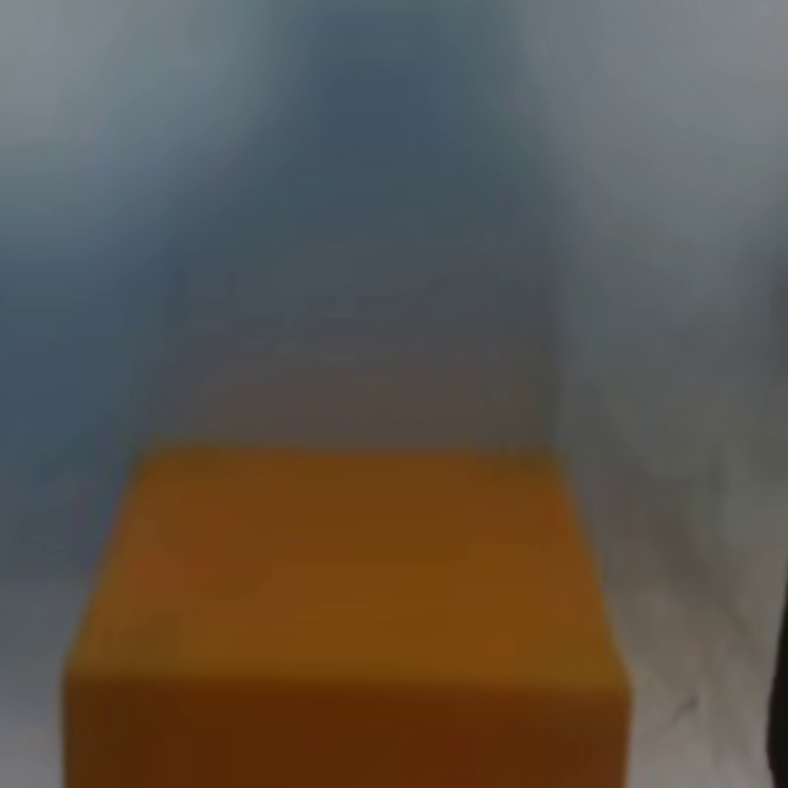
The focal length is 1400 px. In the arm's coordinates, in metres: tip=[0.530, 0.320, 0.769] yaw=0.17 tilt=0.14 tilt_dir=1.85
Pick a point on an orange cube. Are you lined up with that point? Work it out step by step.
Orange cube: at (351, 622)
Spot straight below the gripper: (356, 599)
Offset right in the image ≈ 0.000 m
Offset up in the image ≈ 0.006 m
Image right, in the arm's axes = (cos(yaw), sin(yaw)) = (cos(0.17), sin(0.17)) = (0.986, 0.169)
Image up, in the arm's axes = (-sin(yaw), cos(yaw)) = (-0.169, 0.986)
Move = offset right * image right + offset up * image up = 0.000 * (0.986, 0.169) + 0.006 * (-0.169, 0.986) = (-0.001, 0.006) m
Target = tip + move = (0.530, 0.320) + (-0.001, 0.006) = (0.529, 0.326) m
Distance to move = sqrt((-0.001)^2 + 0.006^2) = 0.006 m
Lined up (within 0.02 m)? 0.006 < 0.02, so yes
